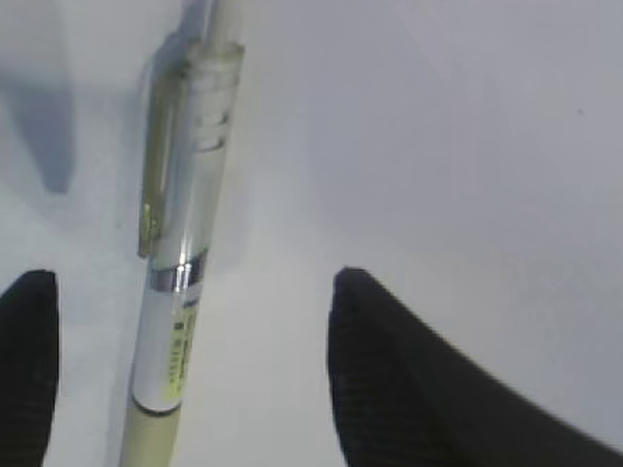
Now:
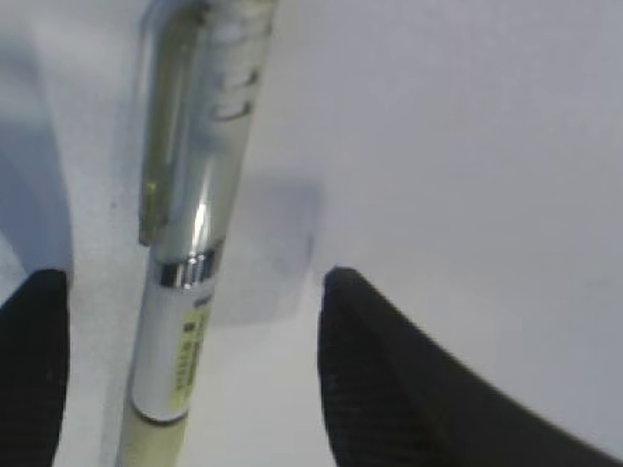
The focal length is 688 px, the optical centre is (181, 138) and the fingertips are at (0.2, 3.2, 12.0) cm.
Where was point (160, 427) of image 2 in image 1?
[156, 417]
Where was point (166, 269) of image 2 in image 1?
[159, 276]
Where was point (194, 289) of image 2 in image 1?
[183, 293]
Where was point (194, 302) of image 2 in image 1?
[183, 304]
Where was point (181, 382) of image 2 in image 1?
[173, 376]
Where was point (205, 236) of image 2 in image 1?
[191, 247]
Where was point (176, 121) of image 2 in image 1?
[167, 153]
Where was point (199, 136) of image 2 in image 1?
[185, 165]
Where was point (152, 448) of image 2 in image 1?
[149, 437]
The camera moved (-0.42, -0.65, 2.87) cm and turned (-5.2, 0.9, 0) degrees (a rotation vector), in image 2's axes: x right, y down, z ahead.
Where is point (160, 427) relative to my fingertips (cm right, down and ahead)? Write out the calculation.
Same point in image 1: (156, 417)
Lens distortion: small
Corrected for the turn = (156, 417) rotated by (5.2, -0.9, 0) degrees = (146, 347)
Parallax in y = 347 − 427 = -80 px
Pixels from centre = 347 − 138 = 209 px
Depth = (focal length × move down − pixels from centre × move ahead) ÷ parallax = (688 × (-0.65) − 209 × 2.87) ÷ (-80) = (-447.2 − 599.83) ÷ (-80) = -1047.03 ÷ (-80) = 13.1 cm
Right of the camera = (x − centre x) × depth ÷ focal length = (160 − 181) × 13.1 ÷ 688 = -0.4 cm
Down from the camera = (y − centre y) × depth ÷ focal length = (427 − 138) × 13.1 ÷ 688 = 5.5 cm
Offset = (right, down, depth) − fingertips = (-0.4, 5.5, 13.1) − (0.2, 3.2, 12.0) = (-0.6, 2.3, 1.1) cm
Would closing now pinch that exact spot? no
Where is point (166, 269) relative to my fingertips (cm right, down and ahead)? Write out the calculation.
Same point in image 1: (159, 276)
Lens distortion: small
Corrected for the turn = (159, 276) rotated by (5.2, -0.9, 0) degrees = (149, 212)
Parallax in y = 212 − 269 = -57 px
Pixels from centre = 212 − 138 = 74 px
Depth = (focal length × move down − pixels from centre × move ahead) ÷ parallax = (688 × (-0.65) − 74 × 2.87) ÷ (-57) = (-447.2 − 212.38) ÷ (-57) = -659.58 ÷ (-57) = 11.6 cm
Right of the camera = (x − centre x) × depth ÷ focal length = (166 − 181) × 11.6 ÷ 688 = -0.3 cm
Down from the camera = (y − centre y) × depth ÷ focal length = (269 − 138) × 11.6 ÷ 688 = 2.2 cm
Offset = (right, down, depth) − fingertips = (-0.3, 2.2, 11.6) − (0.2, 3.2, 12.0) = (-0.5, -1.0, -0.4) cm
Would closing now pinch that exact spot? maybe
